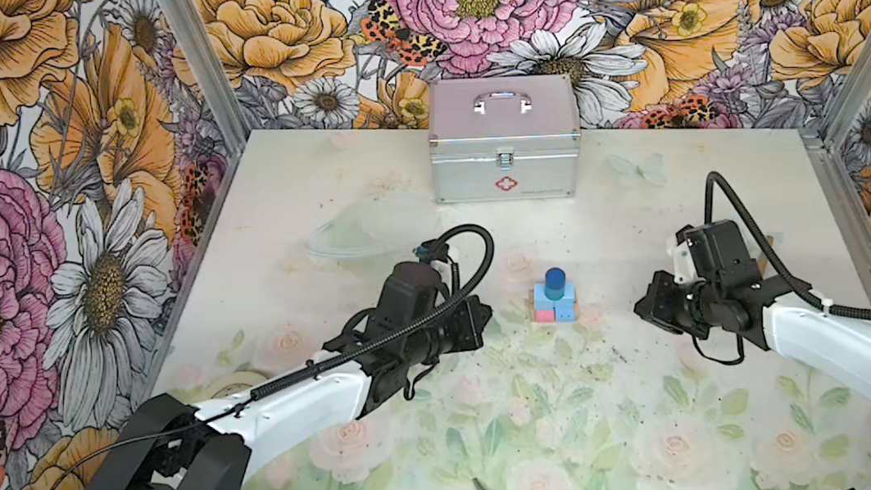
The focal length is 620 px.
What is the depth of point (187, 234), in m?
1.081
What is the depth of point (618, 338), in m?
0.954
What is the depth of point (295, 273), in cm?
103.0
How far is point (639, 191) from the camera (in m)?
1.143
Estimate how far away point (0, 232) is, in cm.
68.3
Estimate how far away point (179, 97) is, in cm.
104.3
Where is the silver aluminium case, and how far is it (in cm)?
(490, 142), 103.2 cm
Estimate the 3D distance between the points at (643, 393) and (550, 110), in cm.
48.0
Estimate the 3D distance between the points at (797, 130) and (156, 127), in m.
1.178
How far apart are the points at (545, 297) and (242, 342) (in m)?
0.464
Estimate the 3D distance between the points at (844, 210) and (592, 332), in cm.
55.7
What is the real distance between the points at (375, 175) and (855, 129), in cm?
93.0
